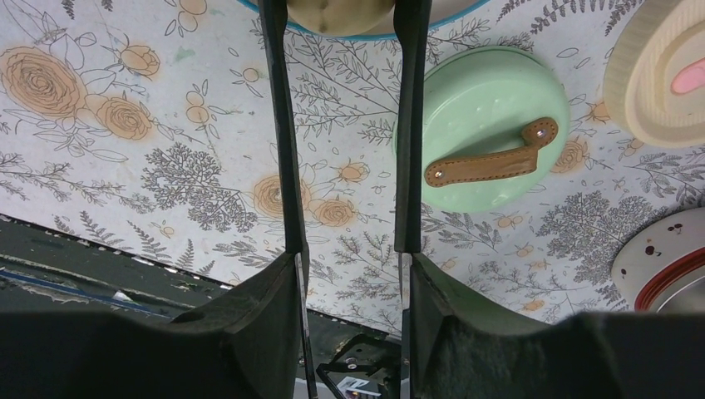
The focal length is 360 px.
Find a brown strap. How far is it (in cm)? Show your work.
Pixel: (512, 162)
Edge pixels: (434, 186), (554, 137)
Size in pixels = √((554 − 434)² + (186 − 137)²) = 130 px
True size ≈ 7.7 cm
Distance = focal length × true size / size in pixels = 360 × 7.7 / 130 = 21.3 cm
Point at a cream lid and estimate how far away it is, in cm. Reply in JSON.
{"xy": [654, 75], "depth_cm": 20.3}
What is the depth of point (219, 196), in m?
0.253
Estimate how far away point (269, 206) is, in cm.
26.3
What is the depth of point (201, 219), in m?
0.265
